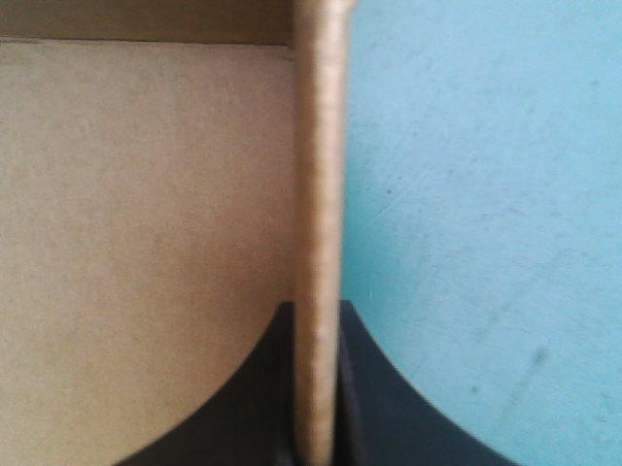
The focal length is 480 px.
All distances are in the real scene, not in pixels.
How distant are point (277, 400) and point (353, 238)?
18.8 cm

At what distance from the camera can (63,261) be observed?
193 mm

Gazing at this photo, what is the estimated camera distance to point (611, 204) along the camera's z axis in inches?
9.93

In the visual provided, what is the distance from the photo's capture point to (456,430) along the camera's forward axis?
69 millimetres

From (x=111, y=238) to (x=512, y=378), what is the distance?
0.214m

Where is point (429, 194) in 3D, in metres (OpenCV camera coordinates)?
(0.064, -0.009, 0.258)

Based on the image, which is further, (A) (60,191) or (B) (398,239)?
(B) (398,239)

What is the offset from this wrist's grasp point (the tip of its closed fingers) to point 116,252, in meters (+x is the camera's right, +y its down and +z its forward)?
(-0.078, -0.015, 0.070)

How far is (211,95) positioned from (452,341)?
0.588 ft

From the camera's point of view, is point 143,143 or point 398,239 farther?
point 398,239

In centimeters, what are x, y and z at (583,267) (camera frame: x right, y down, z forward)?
(14.4, 3.0, 25.4)

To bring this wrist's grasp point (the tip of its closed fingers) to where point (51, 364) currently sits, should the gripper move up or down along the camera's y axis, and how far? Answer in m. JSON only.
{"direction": "down", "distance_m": 0.031}

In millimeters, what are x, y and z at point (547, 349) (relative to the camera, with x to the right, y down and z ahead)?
(126, 74, 257)

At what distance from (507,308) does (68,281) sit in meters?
0.213

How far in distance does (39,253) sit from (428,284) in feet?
0.609

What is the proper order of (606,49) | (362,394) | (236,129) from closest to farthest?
(362,394), (236,129), (606,49)

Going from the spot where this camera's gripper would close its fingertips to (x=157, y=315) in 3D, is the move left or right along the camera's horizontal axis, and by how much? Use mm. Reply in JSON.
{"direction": "left", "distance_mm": 62}

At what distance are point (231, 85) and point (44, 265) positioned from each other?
104 millimetres

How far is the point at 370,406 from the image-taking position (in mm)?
75

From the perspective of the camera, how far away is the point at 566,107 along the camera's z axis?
9.89 inches

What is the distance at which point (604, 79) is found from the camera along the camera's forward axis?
0.249m

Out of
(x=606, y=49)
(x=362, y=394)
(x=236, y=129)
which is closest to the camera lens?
(x=362, y=394)

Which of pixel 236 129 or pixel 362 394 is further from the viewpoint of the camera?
pixel 236 129

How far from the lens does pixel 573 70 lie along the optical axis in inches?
9.84

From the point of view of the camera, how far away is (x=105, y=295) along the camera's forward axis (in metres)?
0.195

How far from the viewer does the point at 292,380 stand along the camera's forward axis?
0.277 feet

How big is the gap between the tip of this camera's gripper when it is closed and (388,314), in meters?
0.147
